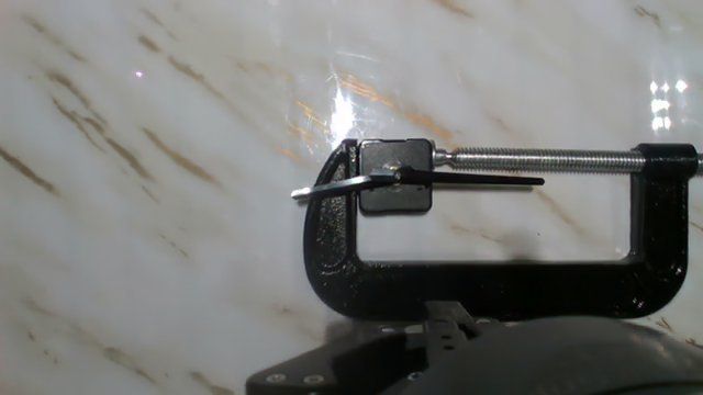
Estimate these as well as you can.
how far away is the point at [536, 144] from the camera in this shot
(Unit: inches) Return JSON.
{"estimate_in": 15.7}
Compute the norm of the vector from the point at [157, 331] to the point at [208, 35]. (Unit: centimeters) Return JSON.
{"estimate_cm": 23.7}
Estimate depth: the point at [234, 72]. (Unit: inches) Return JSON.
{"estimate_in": 15.5}
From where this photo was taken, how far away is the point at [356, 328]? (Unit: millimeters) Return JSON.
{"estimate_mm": 395}
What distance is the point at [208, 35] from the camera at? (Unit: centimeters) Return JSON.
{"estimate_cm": 39.4}
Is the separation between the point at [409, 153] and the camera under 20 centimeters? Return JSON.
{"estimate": false}
